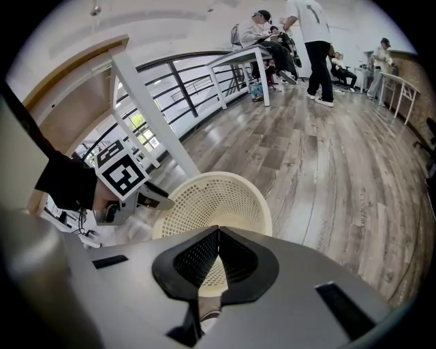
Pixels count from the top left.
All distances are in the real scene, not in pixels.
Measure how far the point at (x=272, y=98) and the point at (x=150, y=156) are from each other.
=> 1901 mm
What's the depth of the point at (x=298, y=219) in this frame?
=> 331 mm
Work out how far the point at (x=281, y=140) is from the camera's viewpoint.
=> 632 mm
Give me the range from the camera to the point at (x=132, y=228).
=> 575 mm
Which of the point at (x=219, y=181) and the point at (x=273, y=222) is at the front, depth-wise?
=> the point at (x=219, y=181)
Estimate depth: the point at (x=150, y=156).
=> 886 mm
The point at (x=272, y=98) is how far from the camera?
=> 1301 mm
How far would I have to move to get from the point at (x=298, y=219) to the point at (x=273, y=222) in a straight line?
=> 100 mm
